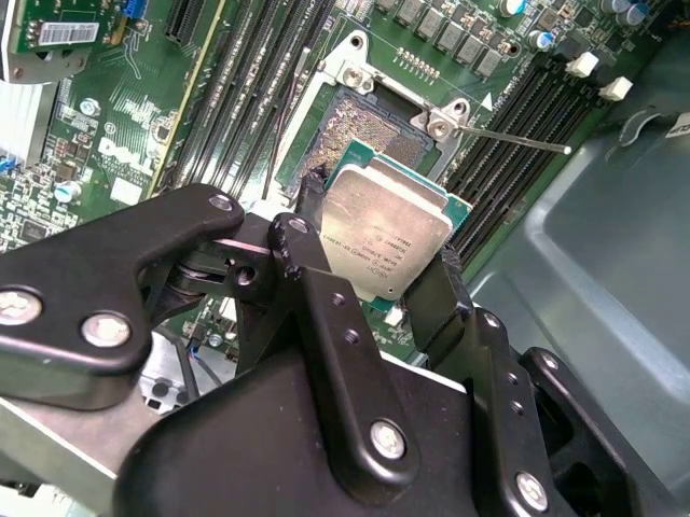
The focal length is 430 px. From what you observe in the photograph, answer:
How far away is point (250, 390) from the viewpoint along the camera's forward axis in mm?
68

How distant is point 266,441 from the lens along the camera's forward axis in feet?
0.20

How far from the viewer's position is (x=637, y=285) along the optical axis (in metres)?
0.15

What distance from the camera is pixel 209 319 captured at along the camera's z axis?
9.84 inches

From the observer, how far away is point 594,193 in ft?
0.64

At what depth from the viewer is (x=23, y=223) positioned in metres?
0.22

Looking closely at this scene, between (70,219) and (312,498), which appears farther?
(70,219)

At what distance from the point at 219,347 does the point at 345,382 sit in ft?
0.69

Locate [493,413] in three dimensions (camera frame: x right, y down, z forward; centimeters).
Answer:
(2.9, 3.1, 8.3)

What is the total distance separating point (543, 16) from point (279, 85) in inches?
4.60

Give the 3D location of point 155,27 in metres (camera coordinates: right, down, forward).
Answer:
(-0.080, -0.097, 0.179)

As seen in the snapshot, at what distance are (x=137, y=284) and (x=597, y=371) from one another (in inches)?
6.00

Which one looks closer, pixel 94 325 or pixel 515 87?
pixel 94 325

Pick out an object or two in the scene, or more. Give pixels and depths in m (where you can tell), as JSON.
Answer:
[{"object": "thin metal lever", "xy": [519, 139]}, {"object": "cpu", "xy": [385, 225], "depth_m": 0.142}]

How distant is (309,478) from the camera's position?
59 millimetres

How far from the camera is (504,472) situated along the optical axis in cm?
7.0

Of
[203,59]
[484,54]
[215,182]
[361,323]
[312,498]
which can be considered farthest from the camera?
[215,182]

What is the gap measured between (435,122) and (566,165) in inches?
2.94
